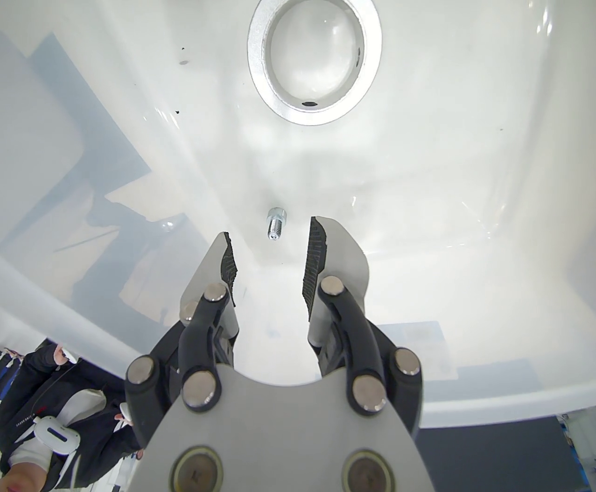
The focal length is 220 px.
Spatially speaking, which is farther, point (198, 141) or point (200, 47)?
point (198, 141)

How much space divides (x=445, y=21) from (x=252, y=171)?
108mm

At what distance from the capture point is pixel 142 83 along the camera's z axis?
0.312 feet

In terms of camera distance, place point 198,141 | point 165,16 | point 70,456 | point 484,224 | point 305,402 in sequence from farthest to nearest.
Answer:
point 70,456
point 484,224
point 198,141
point 165,16
point 305,402

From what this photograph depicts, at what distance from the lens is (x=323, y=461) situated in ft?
0.15

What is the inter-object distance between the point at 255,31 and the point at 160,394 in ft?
0.43

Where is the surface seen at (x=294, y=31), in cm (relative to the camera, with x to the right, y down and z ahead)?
(-0.1, -8.6, 8.3)

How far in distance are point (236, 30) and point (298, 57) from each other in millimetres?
27

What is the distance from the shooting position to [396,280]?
0.17 metres

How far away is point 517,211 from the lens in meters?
0.14

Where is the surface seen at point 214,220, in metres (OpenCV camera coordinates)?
(-0.059, -0.017, 0.151)

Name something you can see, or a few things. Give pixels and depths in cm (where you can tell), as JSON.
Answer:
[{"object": "ring", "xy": [257, 54]}, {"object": "bolt", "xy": [277, 225], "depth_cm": 14.5}]

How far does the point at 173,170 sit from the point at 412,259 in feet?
0.57

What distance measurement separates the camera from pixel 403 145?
11.4 cm

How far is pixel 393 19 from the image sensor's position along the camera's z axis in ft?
0.26

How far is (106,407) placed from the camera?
764 mm

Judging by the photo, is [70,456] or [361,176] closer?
[361,176]

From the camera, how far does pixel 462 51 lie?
0.09 metres
